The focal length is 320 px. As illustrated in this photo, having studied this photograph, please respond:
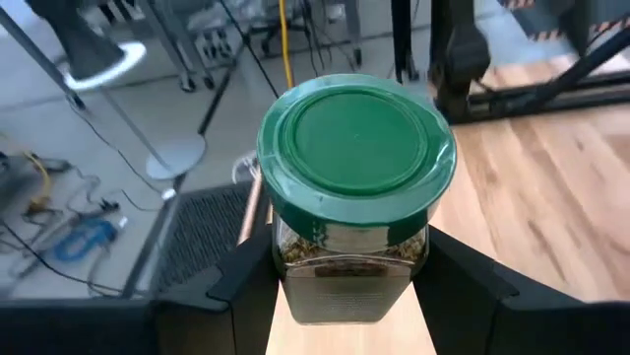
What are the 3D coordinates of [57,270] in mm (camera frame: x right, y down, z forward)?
(-1312, 452, 1593)

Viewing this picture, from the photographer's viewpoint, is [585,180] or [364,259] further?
[585,180]

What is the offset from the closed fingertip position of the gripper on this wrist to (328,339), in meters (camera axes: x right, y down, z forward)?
(0.004, 0.192, 0.314)

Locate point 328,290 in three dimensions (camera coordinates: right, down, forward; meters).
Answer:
(0.003, 0.033, 0.096)

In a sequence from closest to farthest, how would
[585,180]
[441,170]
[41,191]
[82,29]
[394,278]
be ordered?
[441,170] < [394,278] < [585,180] < [82,29] < [41,191]

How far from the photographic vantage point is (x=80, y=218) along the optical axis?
6.035ft

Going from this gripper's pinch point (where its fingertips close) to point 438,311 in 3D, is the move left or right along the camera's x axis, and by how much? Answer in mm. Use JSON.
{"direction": "right", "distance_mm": 21}

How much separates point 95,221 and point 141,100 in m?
1.319

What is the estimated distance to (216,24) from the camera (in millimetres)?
2251

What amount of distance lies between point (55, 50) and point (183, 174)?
1986mm

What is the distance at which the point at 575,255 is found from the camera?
422 millimetres

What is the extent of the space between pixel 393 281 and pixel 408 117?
0.045 m

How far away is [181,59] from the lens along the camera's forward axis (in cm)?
244.4

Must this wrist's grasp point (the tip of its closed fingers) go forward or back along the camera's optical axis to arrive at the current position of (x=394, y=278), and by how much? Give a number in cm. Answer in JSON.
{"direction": "back", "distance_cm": 2.1}

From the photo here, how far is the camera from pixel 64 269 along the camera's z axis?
5.222 feet

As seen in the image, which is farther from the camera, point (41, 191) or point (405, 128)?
point (41, 191)

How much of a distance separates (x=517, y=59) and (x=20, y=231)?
314.1 cm

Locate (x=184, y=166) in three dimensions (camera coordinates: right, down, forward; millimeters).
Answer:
(-802, -89, 1920)

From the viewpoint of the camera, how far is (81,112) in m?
2.800

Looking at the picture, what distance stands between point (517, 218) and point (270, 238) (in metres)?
0.500

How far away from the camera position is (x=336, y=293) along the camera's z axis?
0.099m

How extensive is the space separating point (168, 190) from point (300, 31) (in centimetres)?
185.9

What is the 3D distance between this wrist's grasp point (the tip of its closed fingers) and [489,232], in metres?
0.442

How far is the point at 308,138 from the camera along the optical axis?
0.234ft

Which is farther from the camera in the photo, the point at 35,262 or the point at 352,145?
the point at 35,262

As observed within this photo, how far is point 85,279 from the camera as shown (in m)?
1.522

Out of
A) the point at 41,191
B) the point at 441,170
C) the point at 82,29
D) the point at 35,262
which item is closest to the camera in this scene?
the point at 441,170
